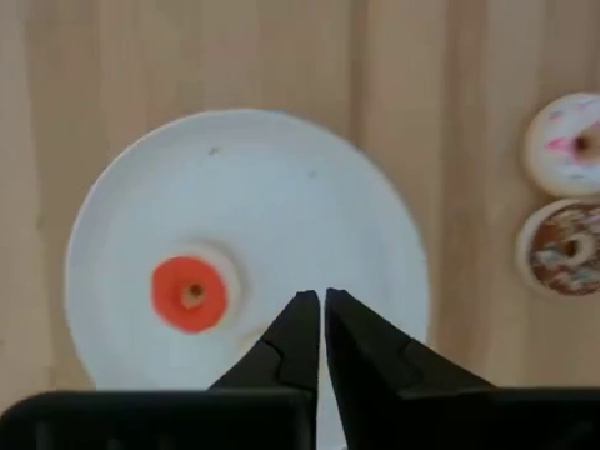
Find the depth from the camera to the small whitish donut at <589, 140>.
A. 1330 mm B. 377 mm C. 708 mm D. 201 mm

D

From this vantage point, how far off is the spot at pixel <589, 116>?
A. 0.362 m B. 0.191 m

B

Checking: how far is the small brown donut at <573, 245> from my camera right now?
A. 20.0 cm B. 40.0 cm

A

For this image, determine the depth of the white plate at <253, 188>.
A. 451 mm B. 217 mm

B

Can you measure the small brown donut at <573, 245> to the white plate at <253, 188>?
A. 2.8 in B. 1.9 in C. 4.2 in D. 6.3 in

D

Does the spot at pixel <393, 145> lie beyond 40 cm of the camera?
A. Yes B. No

B

